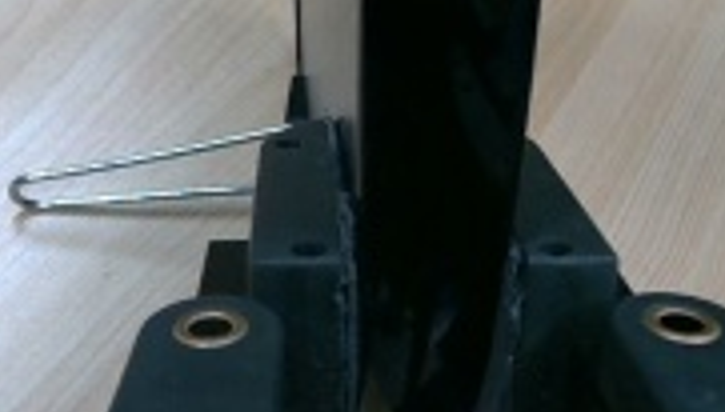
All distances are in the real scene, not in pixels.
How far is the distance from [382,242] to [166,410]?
0.029 meters

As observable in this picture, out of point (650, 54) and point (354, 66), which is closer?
point (354, 66)

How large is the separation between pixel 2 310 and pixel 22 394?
0.022 m

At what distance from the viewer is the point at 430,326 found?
0.088 m

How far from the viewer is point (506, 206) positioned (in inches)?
3.34

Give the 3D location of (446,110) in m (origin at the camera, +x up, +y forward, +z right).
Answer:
(0.009, 0.080, 0.008)

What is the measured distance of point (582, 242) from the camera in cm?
8.7

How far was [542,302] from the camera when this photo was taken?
85 millimetres

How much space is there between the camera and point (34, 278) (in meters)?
0.205

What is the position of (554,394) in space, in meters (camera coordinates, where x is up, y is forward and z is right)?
(-0.019, 0.088, 0.019)

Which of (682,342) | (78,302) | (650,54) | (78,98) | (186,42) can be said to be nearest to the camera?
(682,342)

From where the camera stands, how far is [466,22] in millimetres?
77

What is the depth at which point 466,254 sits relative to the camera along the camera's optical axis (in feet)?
0.280

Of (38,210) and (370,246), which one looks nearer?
(370,246)

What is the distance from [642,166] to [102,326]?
0.562 ft

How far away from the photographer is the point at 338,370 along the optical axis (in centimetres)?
8.5

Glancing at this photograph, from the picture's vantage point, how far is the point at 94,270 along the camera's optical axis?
0.210 m

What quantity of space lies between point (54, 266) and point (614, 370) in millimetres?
163

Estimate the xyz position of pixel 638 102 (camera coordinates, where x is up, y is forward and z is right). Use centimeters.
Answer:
(3.5, 29.2, 9.2)

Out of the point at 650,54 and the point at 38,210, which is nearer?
the point at 38,210

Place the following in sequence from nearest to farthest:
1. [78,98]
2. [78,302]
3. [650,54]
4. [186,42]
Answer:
[78,302] → [78,98] → [186,42] → [650,54]

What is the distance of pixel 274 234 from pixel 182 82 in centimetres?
17.4

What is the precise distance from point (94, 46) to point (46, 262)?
7.3 centimetres
